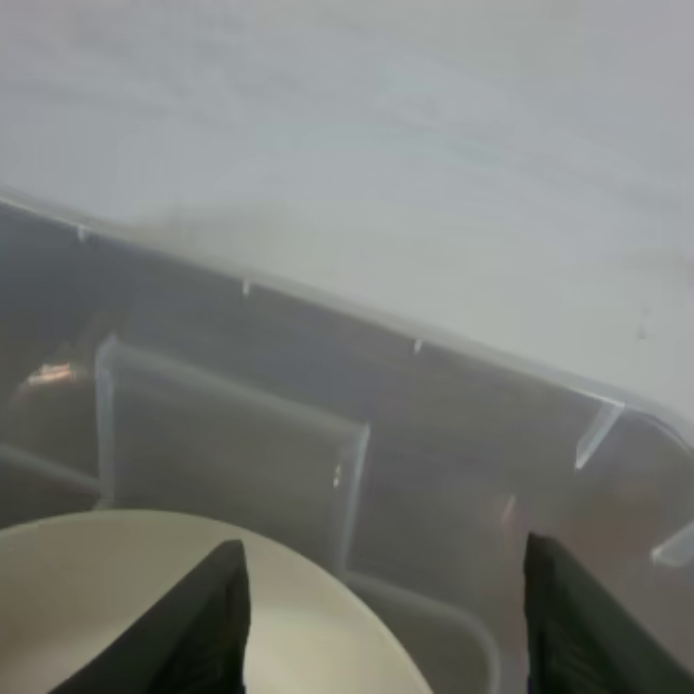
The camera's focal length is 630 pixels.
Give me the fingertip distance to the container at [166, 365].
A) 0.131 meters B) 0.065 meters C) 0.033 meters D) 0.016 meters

A

